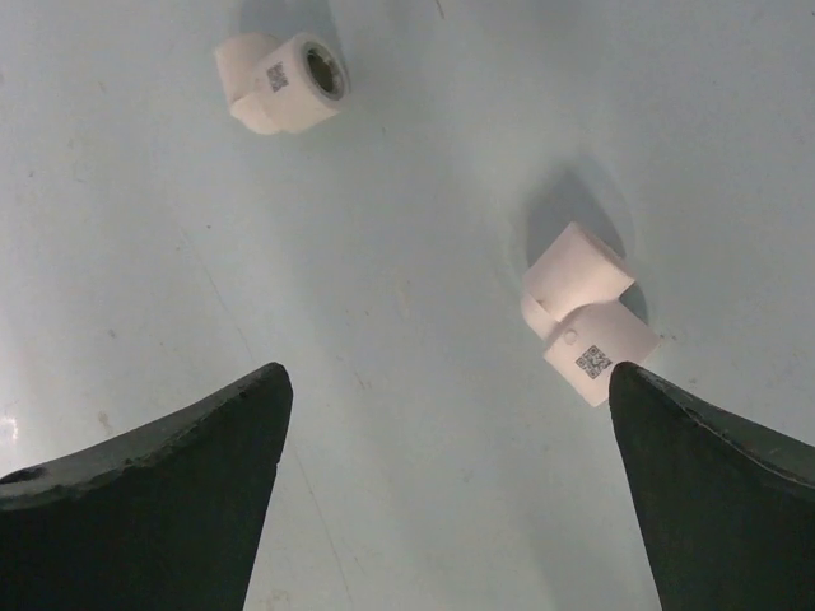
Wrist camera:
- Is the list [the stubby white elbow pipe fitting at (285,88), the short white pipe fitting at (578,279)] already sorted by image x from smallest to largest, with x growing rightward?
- yes
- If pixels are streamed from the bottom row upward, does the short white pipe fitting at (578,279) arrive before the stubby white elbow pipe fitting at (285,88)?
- yes
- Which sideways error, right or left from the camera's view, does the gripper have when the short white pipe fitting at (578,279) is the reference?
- left
